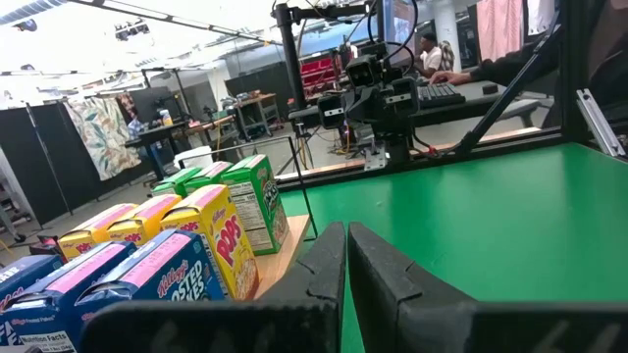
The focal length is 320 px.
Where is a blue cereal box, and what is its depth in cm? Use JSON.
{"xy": [42, 318], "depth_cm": 18.3}
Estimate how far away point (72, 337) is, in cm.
18.6
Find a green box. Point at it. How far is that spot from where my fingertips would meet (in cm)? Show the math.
Where the fingertips would meet: at (346, 235), depth ~ 11.0 cm
Green box: at (249, 177), depth ~ 39.7 cm
Ahead = object depth - fingertip depth = 39.7 - 11.0 = 28.7 cm
Right of the fingertips ~ -9.4 cm
Down from the fingertips ~ -2.1 cm
Total distance = sqrt(ahead**2 + right**2 + down**2) = sqrt(28.7**2 + (-9.4)**2 + (-2.1)**2) = 30.3 cm
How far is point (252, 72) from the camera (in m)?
5.298
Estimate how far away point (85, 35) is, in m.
4.709
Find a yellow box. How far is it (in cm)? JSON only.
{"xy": [203, 215], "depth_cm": 28.7}
